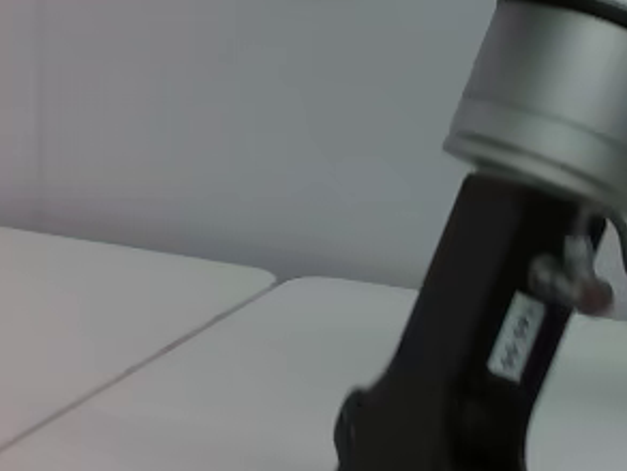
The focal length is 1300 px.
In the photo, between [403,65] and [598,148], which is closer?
[598,148]

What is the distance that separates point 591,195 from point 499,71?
43 mm

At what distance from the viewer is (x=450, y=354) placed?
34.7 cm

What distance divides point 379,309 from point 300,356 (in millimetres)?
106

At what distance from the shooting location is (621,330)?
0.818 metres

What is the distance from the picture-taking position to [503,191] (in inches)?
13.60

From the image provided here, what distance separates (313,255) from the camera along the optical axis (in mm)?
929

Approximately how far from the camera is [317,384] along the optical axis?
0.709 m

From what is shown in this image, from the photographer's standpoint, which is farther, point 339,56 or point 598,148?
point 339,56

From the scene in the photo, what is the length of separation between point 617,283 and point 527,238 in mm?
526

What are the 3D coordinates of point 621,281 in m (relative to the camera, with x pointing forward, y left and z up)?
(0.847, -0.202, -0.031)

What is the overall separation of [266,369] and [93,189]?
1.007 feet

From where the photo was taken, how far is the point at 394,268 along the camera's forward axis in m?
0.908

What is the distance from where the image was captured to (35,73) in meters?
0.974

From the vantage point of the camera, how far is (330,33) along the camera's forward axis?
2.901 ft

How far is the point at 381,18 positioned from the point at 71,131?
0.257m

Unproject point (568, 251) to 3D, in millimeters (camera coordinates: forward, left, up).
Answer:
(345, -68, -4)

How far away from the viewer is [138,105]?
95.1 cm

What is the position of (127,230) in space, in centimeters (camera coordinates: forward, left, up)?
(97.9, 13.7, 0.4)

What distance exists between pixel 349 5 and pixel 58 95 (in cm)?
23.8

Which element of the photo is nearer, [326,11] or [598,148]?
[598,148]
